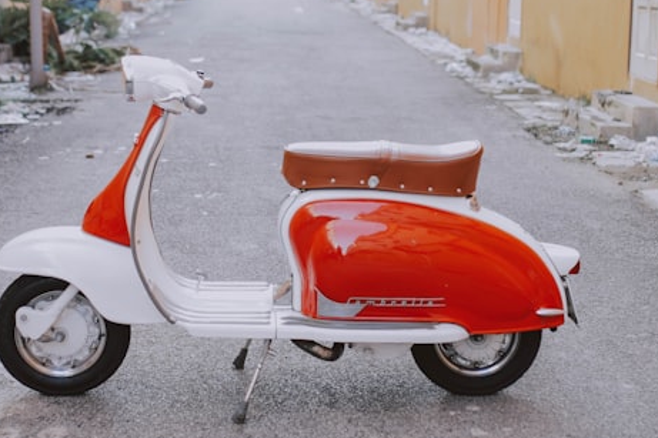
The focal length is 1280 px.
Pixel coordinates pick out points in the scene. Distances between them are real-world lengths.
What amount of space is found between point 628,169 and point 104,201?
5.54 meters

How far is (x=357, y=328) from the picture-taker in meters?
4.32

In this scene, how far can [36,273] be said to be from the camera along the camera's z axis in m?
4.25

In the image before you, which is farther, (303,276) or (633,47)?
(633,47)

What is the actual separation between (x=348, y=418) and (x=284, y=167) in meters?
0.87

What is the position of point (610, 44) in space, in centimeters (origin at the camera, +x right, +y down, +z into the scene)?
(257, -159, 1168)

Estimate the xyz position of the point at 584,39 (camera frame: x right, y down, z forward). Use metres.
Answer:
(2.52, -1.77, 12.60)

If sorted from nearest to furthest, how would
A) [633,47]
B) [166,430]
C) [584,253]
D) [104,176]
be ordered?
[166,430] < [584,253] < [104,176] < [633,47]

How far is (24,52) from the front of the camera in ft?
49.9

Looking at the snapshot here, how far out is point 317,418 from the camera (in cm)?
425

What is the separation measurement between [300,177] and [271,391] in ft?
2.54

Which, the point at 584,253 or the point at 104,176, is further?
the point at 104,176

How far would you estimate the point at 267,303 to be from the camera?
4.53m

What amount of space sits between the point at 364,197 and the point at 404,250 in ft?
0.73

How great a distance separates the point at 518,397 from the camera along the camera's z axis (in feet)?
14.7

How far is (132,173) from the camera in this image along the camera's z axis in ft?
14.1

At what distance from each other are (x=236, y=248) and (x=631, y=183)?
10.8 feet

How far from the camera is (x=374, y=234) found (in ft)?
13.9

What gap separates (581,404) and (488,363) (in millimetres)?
347

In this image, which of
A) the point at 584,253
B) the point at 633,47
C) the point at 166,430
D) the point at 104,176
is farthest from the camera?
the point at 633,47

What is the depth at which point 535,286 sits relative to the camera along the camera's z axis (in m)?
4.32

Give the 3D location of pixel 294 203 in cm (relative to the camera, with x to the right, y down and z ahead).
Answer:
(-12, -5, 435)

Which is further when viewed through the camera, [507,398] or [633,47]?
[633,47]
